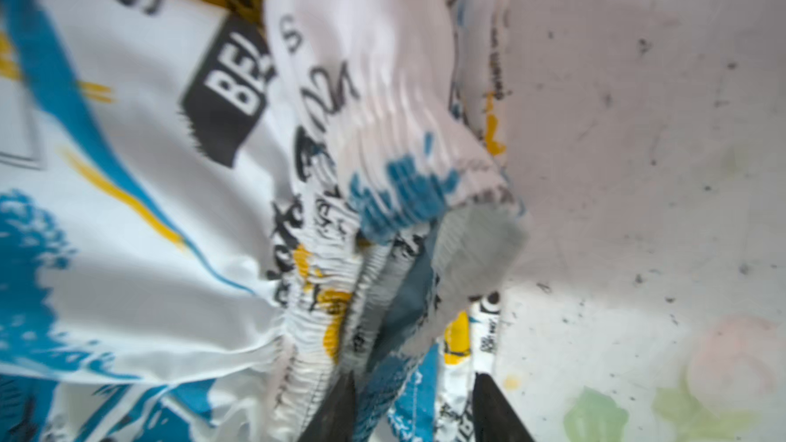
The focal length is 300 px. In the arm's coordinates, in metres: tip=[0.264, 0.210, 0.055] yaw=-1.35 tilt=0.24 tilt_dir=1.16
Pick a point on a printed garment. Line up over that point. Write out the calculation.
Printed garment: at (199, 249)
Spot straight below the gripper: (430, 307)
Error right in the image ~ -0.066 m
Error up in the image ~ 0.041 m
Image right, in the arm's axes = (cos(yaw), sin(yaw)) = (cos(-1.35), sin(-1.35)) = (0.219, -0.976)
Image up, in the arm's axes = (-sin(yaw), cos(yaw)) = (0.976, 0.219)
Move = error right * image right + error up * image up = -0.066 * (0.219, -0.976) + 0.041 * (0.976, 0.219) = (0.026, 0.073) m
New position = tip + move = (0.264, 0.210) + (0.026, 0.073) = (0.290, 0.283) m
Distance to move = sqrt(0.026**2 + 0.073**2) = 0.077 m
Lined up before moving (within 0.02 m)? 0.077 >= 0.02, so no
